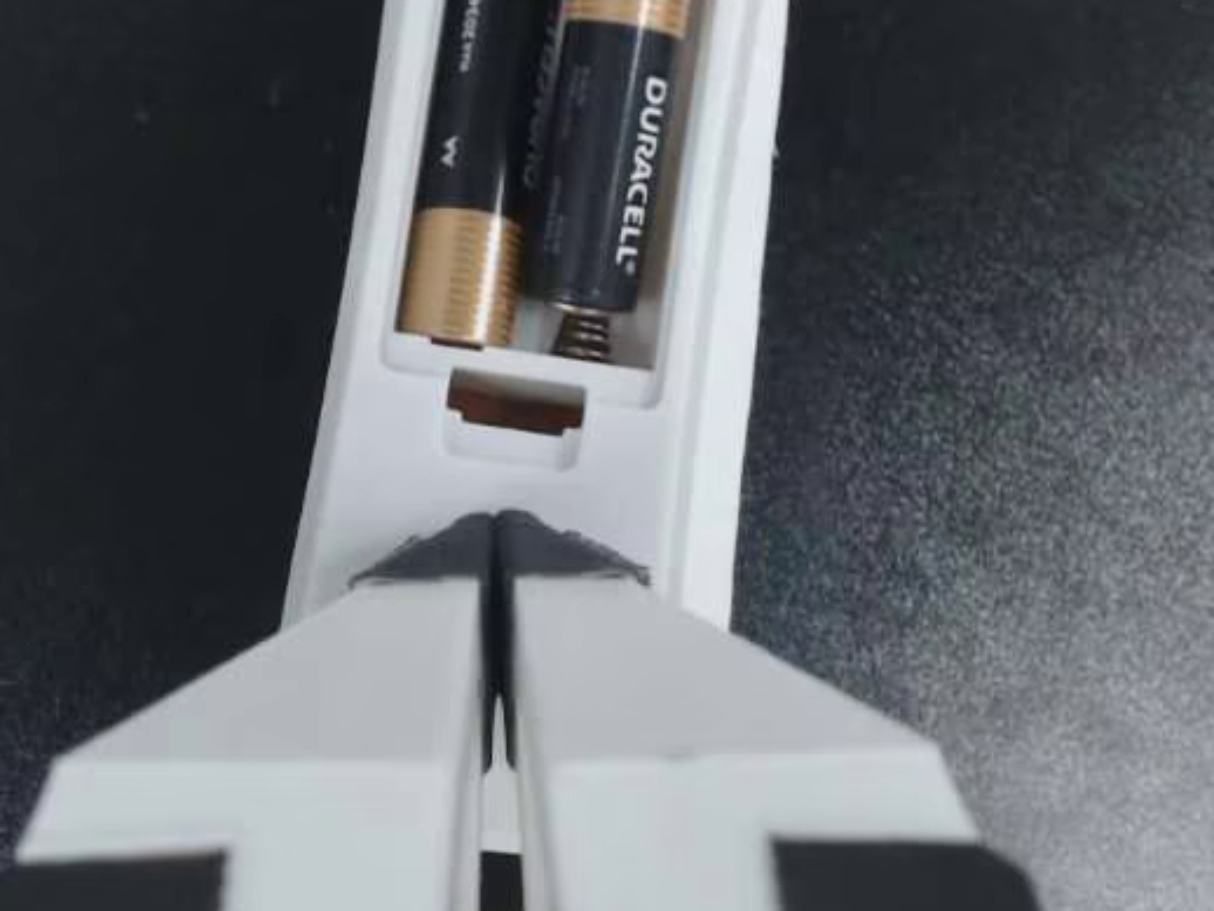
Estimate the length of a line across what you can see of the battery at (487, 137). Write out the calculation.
Real size ≈ 1.5 cm
Opposite edges: (428, 128), (539, 146)
Size in pixels = √((539 − 428)² + (146 − 128)²) = 112 px
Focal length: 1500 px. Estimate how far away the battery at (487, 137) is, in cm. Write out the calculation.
Depth = focal length × real size / size in pixels = 1500 × 1.5 / 112 = 20.1 cm
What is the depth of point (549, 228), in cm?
18.6
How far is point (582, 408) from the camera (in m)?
0.195
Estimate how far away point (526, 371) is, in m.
0.191
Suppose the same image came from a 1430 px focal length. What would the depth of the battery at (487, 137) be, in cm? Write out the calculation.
Depth = focal length × real size / size in pixels = 1430 × 1.5 / 112 = 19.2 cm
